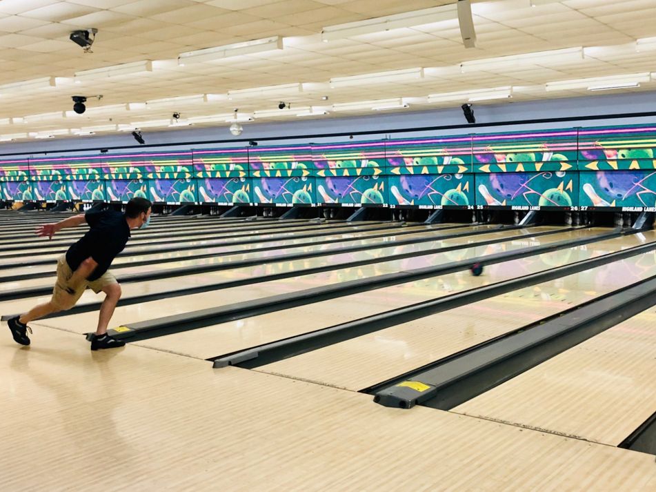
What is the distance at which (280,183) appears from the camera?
728 inches

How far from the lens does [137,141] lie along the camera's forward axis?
2191 centimetres

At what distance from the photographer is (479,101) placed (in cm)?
1404

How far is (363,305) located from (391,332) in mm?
1046

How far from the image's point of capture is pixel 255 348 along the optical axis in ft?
14.2

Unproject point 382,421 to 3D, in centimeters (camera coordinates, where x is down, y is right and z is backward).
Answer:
(72, 22, -301)

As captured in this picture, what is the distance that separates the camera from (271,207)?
19047mm

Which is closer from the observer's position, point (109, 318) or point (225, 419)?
point (225, 419)

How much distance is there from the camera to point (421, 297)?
611 centimetres

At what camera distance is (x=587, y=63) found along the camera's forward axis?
10.1 m

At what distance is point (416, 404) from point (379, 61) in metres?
7.52

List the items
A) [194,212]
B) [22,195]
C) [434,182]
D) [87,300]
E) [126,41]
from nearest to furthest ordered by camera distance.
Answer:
[87,300]
[126,41]
[434,182]
[194,212]
[22,195]

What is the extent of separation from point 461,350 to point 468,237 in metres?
8.09

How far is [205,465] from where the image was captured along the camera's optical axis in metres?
2.60

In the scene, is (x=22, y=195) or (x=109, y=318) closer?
(x=109, y=318)

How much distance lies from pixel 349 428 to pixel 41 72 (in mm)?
9443

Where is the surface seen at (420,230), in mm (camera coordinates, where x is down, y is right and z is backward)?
(-281, 1716, -13565)

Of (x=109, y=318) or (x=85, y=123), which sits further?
(x=85, y=123)

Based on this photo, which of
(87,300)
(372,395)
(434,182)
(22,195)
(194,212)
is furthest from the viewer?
(22,195)

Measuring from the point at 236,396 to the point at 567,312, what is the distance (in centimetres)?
284

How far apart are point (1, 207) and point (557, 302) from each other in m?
25.0

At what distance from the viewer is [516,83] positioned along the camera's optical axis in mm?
12005

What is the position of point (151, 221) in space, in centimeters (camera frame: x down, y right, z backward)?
(-56, -401, -1689)
